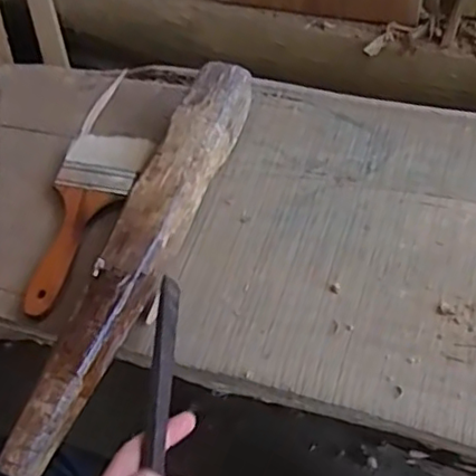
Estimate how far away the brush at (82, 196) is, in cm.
58.5
